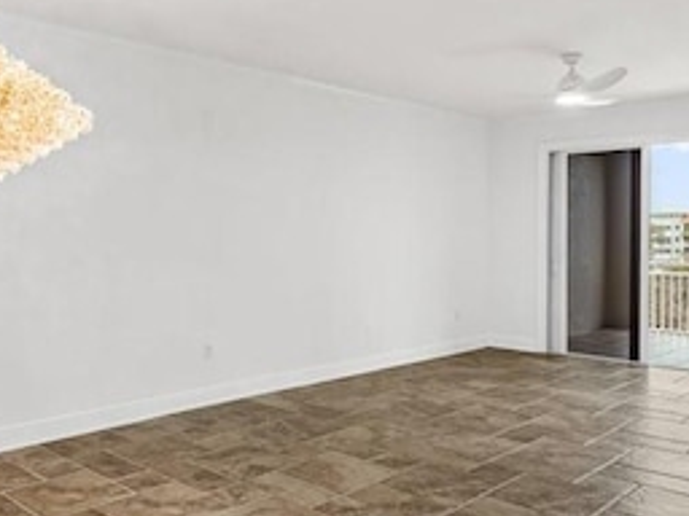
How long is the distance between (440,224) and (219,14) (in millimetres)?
3894

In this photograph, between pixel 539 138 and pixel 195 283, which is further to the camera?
pixel 539 138

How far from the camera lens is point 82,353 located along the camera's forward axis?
4.47 metres

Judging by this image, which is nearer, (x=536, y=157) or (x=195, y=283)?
(x=195, y=283)

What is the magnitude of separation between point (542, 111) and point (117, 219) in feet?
15.5

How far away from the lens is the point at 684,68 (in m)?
5.74

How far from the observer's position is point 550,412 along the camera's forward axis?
529cm

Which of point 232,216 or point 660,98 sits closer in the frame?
point 232,216

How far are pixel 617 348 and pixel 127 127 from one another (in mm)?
5872

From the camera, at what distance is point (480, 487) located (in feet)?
12.3

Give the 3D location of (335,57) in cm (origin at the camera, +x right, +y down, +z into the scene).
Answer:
(-9, -145, 525)

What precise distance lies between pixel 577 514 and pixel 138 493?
204 cm

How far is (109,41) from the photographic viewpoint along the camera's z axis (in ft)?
14.9

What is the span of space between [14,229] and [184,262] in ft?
4.18

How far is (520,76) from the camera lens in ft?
19.4

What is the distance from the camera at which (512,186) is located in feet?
26.1

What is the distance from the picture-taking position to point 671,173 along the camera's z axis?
8921 millimetres

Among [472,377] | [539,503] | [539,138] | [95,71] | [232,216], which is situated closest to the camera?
[539,503]

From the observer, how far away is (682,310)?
359 inches

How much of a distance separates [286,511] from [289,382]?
254cm

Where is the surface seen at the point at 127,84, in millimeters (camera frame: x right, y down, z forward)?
(-1454, -1156, 4665)

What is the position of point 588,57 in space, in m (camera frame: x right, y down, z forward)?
(1.67, -1.41, 5.30)

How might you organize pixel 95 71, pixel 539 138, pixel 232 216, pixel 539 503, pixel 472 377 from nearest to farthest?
pixel 539 503, pixel 95 71, pixel 232 216, pixel 472 377, pixel 539 138
